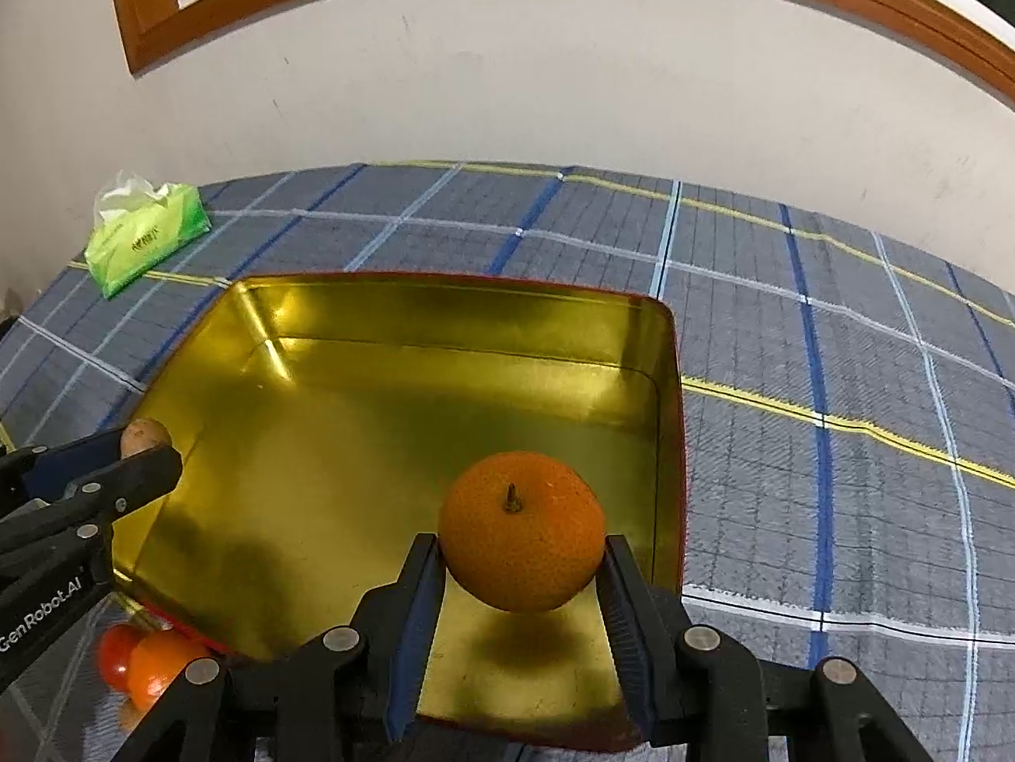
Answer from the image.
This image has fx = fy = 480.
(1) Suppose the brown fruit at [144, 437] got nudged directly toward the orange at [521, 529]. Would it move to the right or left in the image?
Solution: Right
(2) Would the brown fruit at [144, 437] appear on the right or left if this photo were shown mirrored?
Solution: Right
